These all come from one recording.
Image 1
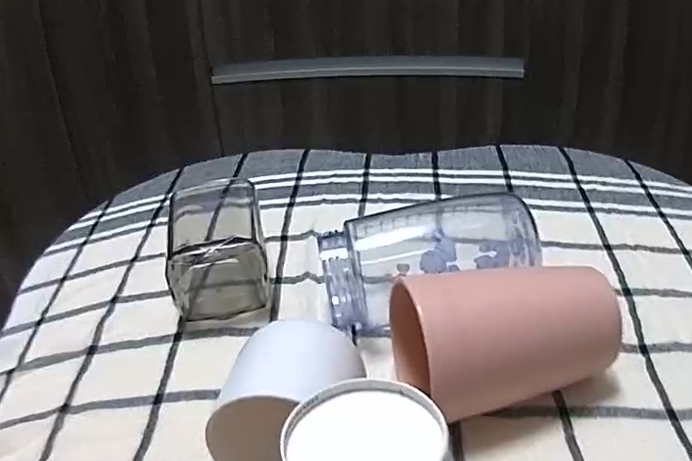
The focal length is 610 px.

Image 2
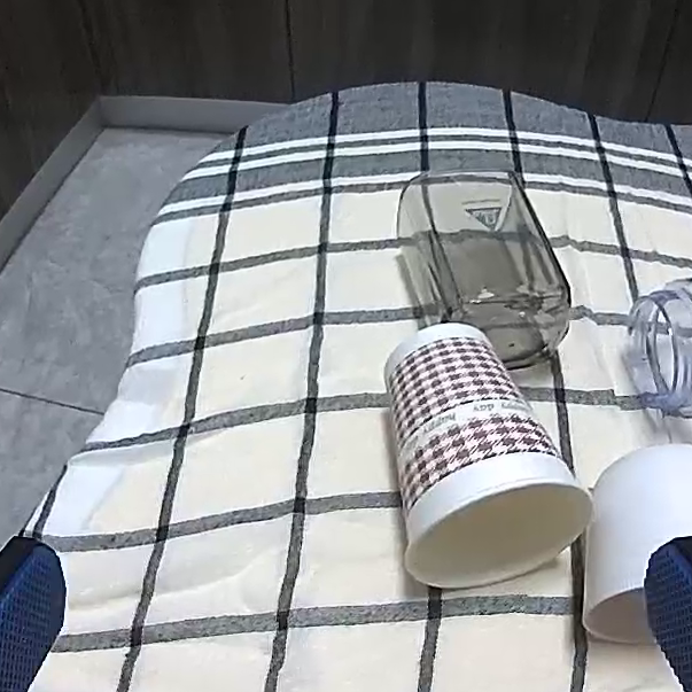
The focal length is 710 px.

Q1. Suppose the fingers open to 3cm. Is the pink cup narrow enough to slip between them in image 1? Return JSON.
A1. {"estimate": false}

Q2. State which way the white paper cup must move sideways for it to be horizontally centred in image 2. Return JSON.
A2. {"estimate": "left"}

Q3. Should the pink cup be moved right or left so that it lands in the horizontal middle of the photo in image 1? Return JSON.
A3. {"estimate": "left"}

